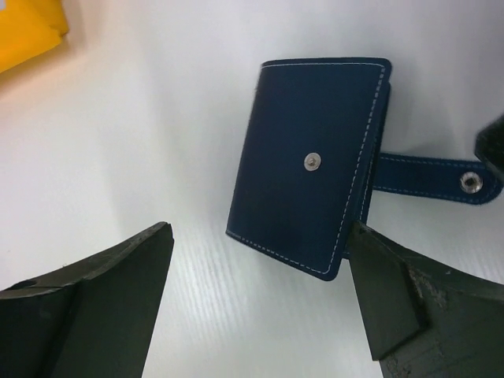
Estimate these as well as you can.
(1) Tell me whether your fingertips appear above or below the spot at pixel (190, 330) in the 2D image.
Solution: Above.
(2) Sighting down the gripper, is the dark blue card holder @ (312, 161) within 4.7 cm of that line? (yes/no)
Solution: yes
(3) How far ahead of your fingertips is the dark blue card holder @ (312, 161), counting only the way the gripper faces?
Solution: Approx. 2.6 cm.
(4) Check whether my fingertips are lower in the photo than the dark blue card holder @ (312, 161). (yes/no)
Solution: Yes.
